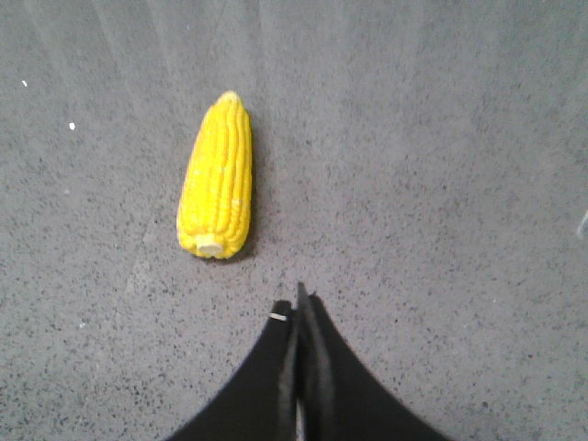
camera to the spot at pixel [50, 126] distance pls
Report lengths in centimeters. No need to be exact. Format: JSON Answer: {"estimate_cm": 44}
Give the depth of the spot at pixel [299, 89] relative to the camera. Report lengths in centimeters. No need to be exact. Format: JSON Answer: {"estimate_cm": 47}
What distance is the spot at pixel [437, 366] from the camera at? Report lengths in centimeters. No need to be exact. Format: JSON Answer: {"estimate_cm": 28}
